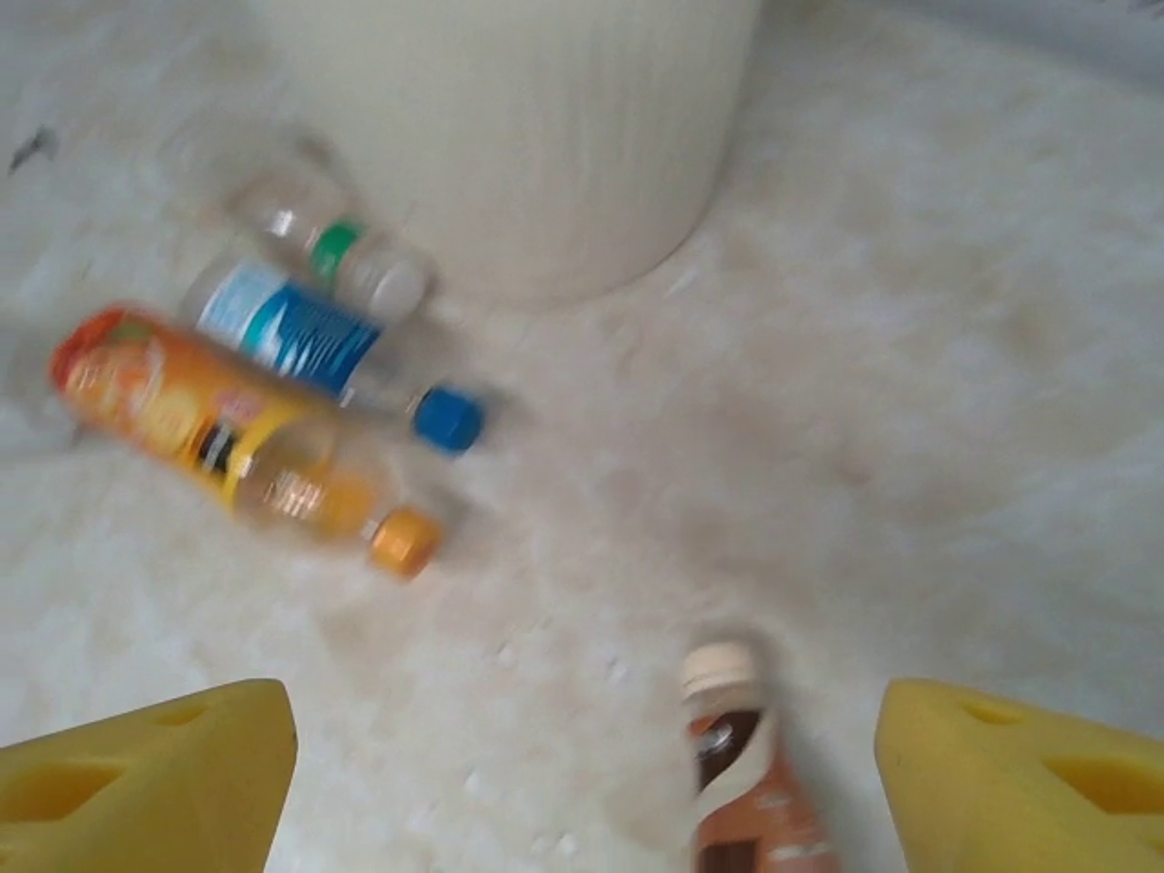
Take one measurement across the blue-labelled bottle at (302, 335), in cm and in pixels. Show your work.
True size ~ 16.2 cm
Opposite edges: (198, 278), (479, 433)
Size in pixels = sqrt((479 - 198)**2 + (433 - 278)**2) = 321 px
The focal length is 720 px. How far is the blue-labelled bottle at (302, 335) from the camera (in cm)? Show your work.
Distance = focal length * true size / size in pixels = 720 * 16.2 / 321 = 36.3 cm
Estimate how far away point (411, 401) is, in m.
0.381
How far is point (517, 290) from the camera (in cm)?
38.7
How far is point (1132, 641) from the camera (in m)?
0.320
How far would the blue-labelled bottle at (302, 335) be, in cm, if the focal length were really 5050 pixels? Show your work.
Distance = focal length * true size / size in pixels = 5050 * 16.2 / 321 = 254.9 cm
